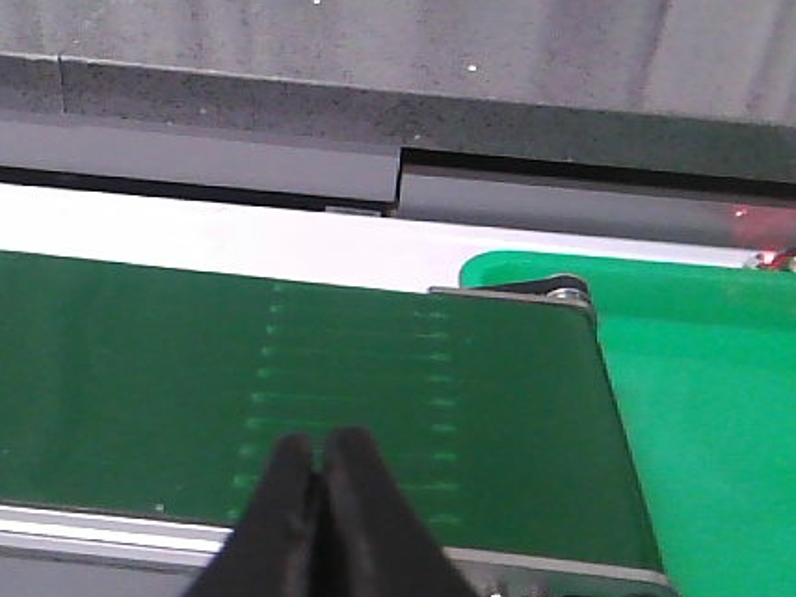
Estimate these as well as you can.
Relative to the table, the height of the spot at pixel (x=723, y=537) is 0.00 metres.
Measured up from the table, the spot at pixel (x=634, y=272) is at 0.03 metres.
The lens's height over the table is 0.31 metres.
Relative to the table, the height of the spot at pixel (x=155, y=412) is 0.07 metres.
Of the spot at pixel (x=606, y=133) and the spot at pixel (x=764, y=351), the spot at pixel (x=764, y=351) is lower.
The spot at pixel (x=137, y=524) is 0.07 metres above the table.
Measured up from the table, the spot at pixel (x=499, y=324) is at 0.07 metres.
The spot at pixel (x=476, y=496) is 0.07 metres above the table.
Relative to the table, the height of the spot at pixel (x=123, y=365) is 0.07 metres.
